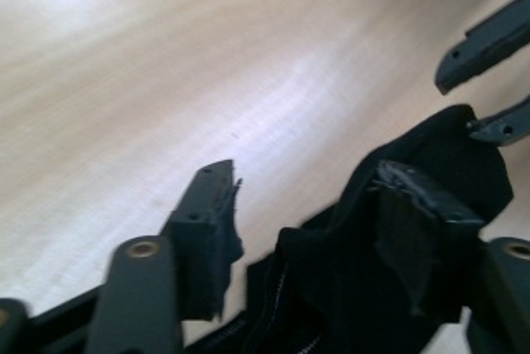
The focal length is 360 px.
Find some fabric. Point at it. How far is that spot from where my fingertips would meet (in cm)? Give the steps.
Where the fingertips would meet: at (303, 190), depth ≈ 11.2 cm
Fabric: at (326, 328), depth ≈ 16.3 cm
Forward = object depth − fingertip depth = 16.3 − 11.2 = 5.1 cm
Right of the fingertips ≈ 1.5 cm
Down from the fingertips ≈ 6.4 cm
Distance = √(forward² + right² + down²) = √(5.1² + 1.5² + 6.4²) = 8.3 cm
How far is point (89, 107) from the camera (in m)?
0.182
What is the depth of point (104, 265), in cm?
16.1
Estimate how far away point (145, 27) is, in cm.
20.2
